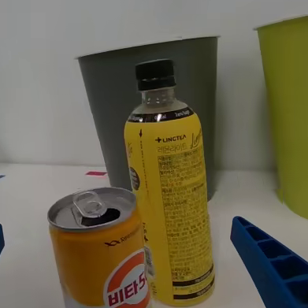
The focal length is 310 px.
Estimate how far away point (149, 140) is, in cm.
23.0
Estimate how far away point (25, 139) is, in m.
0.782
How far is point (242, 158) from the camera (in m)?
0.540
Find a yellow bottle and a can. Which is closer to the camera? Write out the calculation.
Yellow bottle: pixel (168, 198), depth ~ 23.7 cm
Can: pixel (107, 279), depth ~ 15.8 cm
Compare the depths: 15.8 < 23.7
Closer: can
